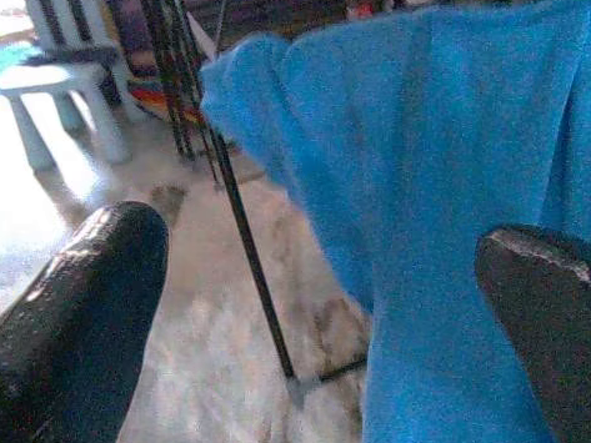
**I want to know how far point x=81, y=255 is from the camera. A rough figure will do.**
3 inches

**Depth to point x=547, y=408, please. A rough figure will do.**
3 inches

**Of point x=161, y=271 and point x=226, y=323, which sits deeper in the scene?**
Point x=226, y=323

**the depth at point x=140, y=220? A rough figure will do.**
4 inches

